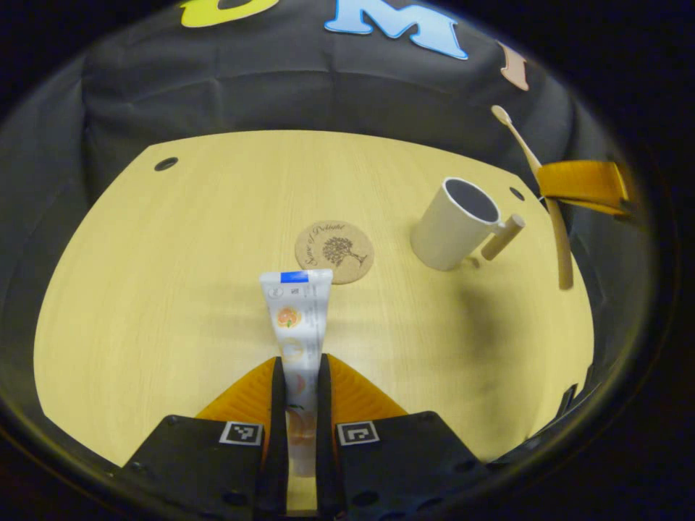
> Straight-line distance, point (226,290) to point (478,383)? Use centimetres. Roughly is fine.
Approx. 34 centimeters
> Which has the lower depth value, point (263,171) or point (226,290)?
Point (226,290)
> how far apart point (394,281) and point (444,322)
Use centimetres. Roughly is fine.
Approx. 9 centimeters
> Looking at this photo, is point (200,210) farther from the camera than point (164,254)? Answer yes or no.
Yes
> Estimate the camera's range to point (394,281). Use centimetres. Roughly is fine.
Approx. 28 centimeters
